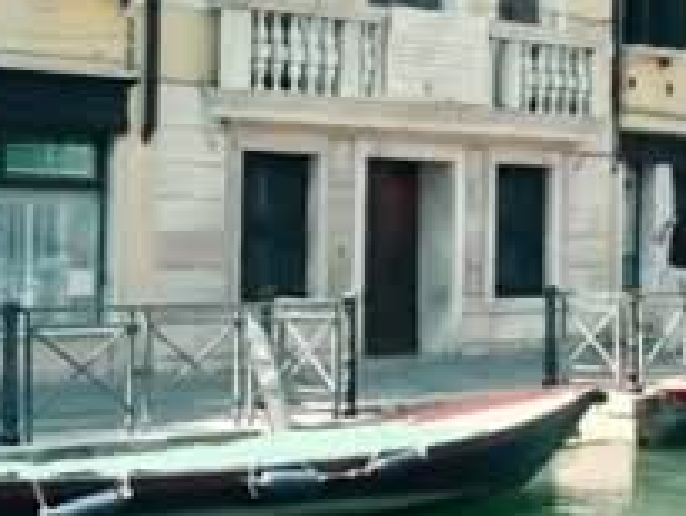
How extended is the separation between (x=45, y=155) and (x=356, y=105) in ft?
10.2

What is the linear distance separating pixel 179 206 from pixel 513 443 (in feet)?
15.2

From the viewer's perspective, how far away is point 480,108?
19.6 m

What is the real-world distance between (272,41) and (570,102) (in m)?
4.16

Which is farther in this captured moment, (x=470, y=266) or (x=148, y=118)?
(x=470, y=266)

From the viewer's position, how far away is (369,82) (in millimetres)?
18563

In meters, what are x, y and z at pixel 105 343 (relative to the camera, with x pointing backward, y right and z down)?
(-15.79, -1.66, 0.60)

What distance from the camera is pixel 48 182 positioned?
53.5 ft

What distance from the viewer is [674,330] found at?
18.2m

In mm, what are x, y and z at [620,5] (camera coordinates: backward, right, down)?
(-21693, 2716, -2473)

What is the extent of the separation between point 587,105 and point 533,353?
2.64m

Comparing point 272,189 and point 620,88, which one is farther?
point 620,88

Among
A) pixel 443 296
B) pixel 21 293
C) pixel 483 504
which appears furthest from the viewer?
pixel 443 296

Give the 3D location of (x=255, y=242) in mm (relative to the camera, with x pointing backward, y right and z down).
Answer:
(-18038, -698, -121)

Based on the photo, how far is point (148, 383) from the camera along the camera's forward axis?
14.1 meters

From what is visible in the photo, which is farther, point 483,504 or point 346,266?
point 346,266

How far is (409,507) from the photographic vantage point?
13058mm

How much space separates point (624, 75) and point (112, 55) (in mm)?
6759

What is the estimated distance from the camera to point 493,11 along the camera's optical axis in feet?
65.7

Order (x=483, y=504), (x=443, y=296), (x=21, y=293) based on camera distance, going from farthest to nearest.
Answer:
1. (x=443, y=296)
2. (x=21, y=293)
3. (x=483, y=504)

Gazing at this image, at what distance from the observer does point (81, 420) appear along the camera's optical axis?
13880 millimetres

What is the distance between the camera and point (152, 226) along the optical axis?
16.9m

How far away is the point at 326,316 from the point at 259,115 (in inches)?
115
